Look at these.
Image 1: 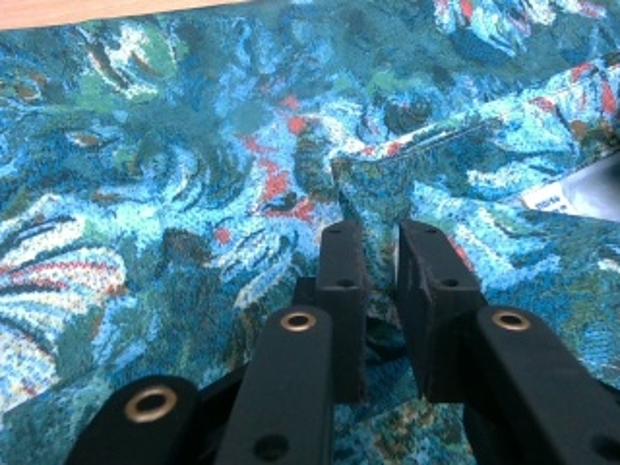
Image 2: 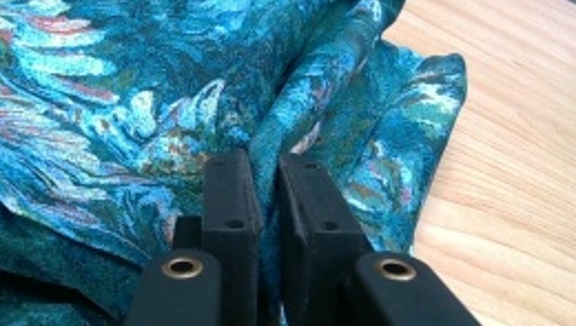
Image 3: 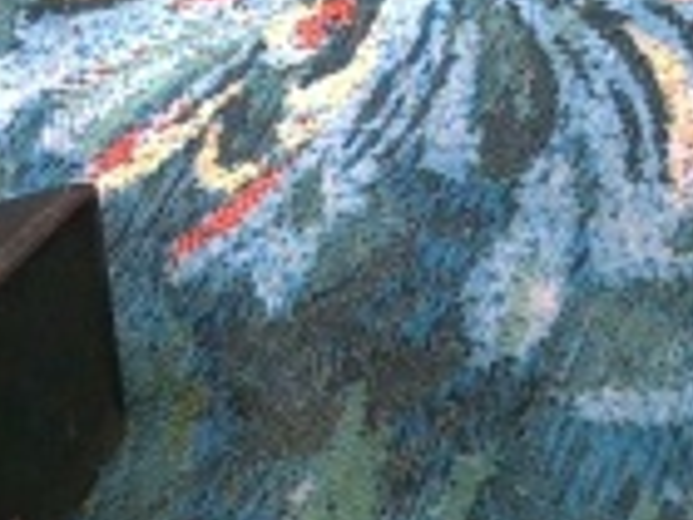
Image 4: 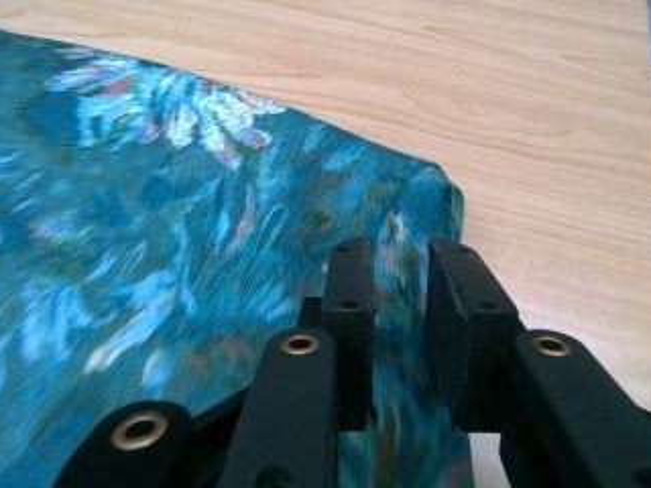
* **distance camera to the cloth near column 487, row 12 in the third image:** 106 mm.
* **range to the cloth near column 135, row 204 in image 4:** 166 mm.
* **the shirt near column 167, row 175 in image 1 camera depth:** 145 mm.
